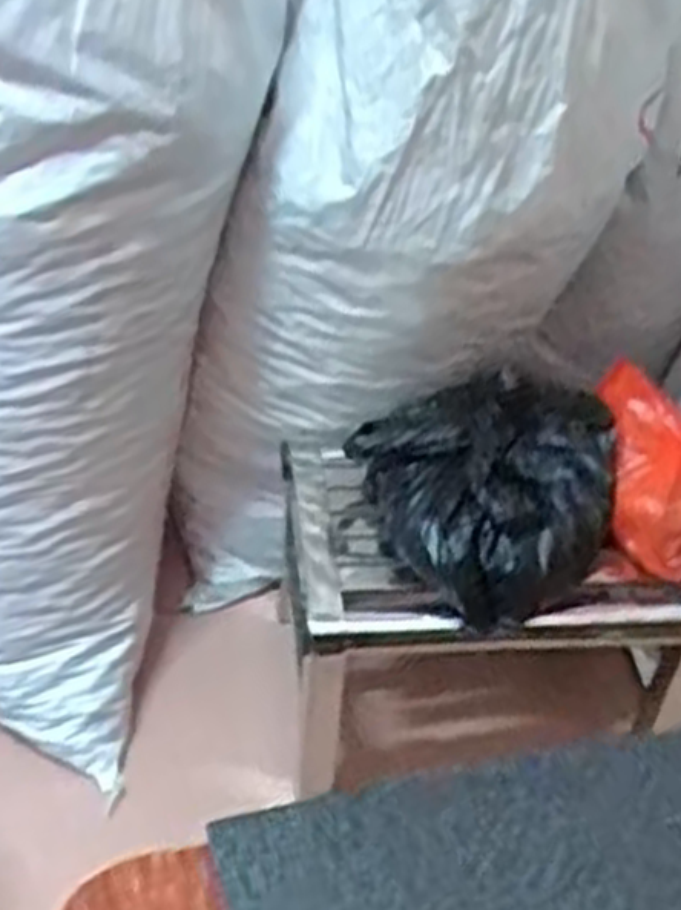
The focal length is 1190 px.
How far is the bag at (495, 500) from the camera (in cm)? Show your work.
Edge pixels: (376, 535), (616, 442)
Physical size ≈ 17.9 cm
Apparent size = √((616 - 376)² + (535 - 442)²) = 257 px
Depth = focal length × physical size / apparent size = 1190 × 17.9 / 257 = 82.9 cm
